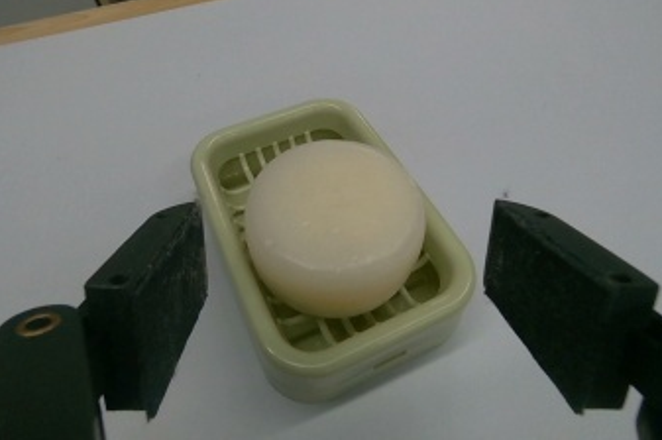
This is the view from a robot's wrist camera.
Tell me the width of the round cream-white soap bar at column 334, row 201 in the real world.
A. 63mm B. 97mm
A. 63mm
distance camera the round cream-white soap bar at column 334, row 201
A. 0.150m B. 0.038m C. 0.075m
A. 0.150m
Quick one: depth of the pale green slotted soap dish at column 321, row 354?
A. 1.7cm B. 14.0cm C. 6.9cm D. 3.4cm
B. 14.0cm
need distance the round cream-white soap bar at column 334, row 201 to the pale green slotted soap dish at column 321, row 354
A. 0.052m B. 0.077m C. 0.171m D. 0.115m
A. 0.052m
